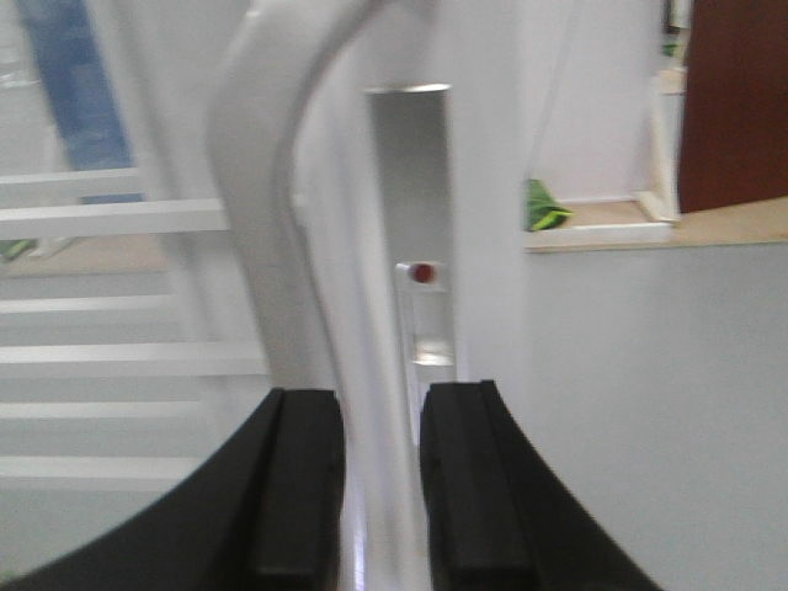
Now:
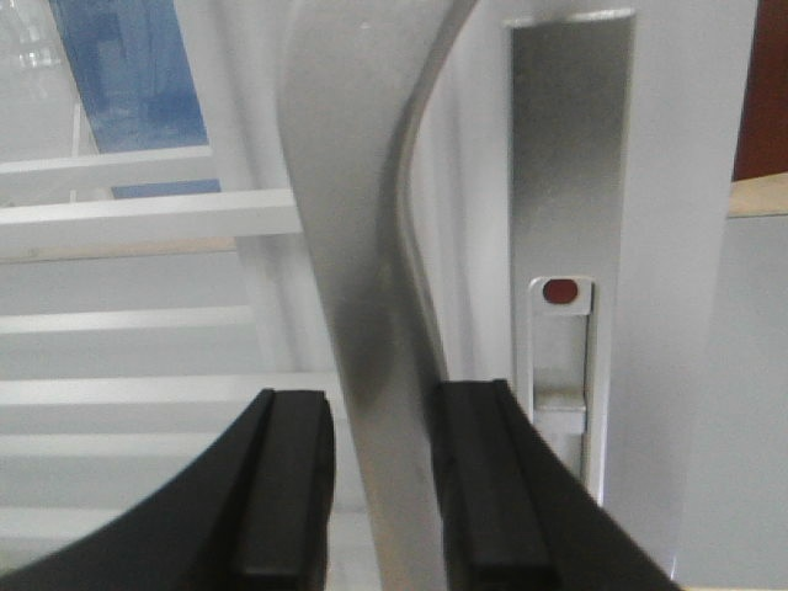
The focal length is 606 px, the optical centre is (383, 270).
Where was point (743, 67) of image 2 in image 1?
[524, 118]
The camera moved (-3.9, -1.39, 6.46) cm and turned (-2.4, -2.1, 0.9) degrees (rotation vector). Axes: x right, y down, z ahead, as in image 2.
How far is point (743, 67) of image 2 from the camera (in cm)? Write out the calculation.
Match in image 1: (524, 118)
Lens distortion: small
Without the rotation = (524, 118) rotated by (2.4, 2.1, -0.9) degrees = (547, 87)
Shift in x = 547 − 743 = -196 px
Pixels from centre = 547 − 383 = 164 px
Depth = (focal length × move right − pixels from centre × move ahead) / shift = (606 × (-3.9) − 164 × 6.46) / (-196) = (-2363.4 − 1059.44) / (-196) = -3422.84 / (-196) = 17.5 cm
